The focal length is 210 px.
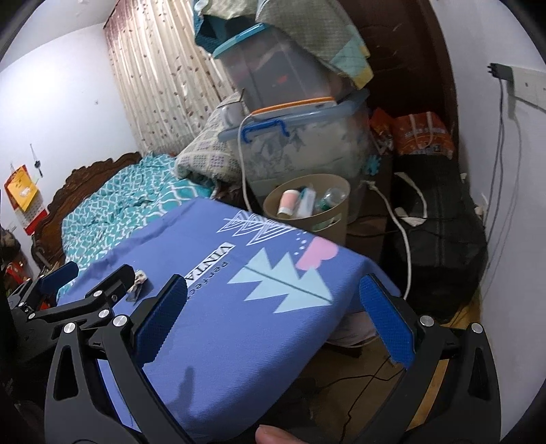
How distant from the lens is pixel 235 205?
790mm

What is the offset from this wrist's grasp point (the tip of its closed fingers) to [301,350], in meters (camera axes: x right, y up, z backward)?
(0.032, -0.113, -0.078)

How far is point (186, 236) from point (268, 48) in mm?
572

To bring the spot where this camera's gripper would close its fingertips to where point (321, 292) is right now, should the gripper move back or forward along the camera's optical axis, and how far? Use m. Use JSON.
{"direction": "forward", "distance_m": 0.119}

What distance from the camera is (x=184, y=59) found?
115.9cm

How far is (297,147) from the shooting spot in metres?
0.56

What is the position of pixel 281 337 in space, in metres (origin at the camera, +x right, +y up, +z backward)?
(0.010, -0.134, -0.215)

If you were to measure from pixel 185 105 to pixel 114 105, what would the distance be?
128.8 cm

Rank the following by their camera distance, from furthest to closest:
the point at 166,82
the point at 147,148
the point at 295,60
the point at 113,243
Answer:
the point at 147,148
the point at 166,82
the point at 113,243
the point at 295,60

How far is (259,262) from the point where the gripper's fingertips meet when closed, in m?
0.21

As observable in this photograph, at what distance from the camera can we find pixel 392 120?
0.94 meters

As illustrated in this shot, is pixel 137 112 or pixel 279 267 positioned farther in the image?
pixel 137 112

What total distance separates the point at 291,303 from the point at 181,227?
438 mm

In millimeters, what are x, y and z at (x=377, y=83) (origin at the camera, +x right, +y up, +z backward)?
(553, 719, -836)

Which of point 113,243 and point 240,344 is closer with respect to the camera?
point 240,344

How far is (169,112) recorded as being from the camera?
156.6cm

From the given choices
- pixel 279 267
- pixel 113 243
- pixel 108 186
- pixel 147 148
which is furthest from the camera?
pixel 147 148

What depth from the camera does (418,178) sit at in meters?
0.68

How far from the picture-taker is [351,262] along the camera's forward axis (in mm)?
270

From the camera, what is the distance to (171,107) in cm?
151.1

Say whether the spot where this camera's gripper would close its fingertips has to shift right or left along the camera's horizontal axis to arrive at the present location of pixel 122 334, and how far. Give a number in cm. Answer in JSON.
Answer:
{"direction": "left", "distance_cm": 5.7}

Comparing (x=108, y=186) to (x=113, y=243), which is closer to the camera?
(x=113, y=243)

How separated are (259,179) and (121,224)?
0.81 m

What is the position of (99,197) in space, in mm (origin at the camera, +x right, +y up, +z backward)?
(-1716, 224, -1561)

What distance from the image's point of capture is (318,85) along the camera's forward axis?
0.48 meters

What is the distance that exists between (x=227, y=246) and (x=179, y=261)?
119 mm

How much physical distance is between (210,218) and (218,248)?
0.17 meters
